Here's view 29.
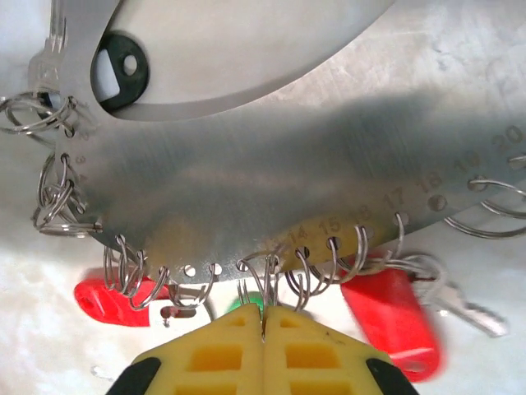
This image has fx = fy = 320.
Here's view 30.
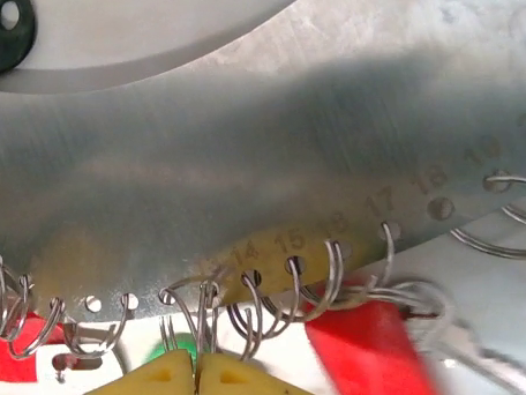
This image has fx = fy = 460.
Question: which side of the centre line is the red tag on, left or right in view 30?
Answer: right

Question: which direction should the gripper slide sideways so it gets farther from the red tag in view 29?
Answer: left

